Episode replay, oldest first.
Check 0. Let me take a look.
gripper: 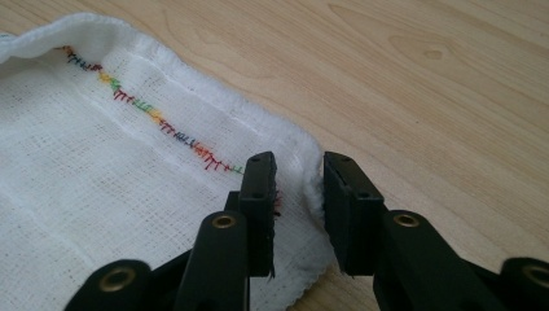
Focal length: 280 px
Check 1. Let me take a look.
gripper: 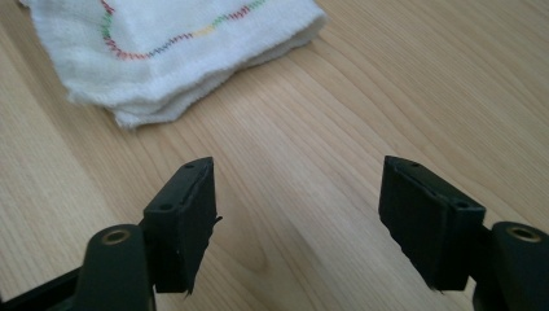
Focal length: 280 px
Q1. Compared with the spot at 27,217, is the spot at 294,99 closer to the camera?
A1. No

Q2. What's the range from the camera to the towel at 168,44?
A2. 14.7 cm

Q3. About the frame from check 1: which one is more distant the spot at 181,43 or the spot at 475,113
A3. The spot at 475,113

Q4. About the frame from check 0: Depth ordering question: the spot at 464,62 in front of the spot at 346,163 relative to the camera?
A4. No

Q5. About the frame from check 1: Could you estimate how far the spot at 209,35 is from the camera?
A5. 15.3 cm

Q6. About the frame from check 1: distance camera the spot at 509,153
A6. 17.9 cm

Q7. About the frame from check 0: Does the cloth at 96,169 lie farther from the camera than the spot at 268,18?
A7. No

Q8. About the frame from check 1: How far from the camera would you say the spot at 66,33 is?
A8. 12.8 cm

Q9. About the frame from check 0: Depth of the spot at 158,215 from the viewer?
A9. 8.8 cm

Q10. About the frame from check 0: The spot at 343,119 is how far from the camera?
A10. 12.9 cm

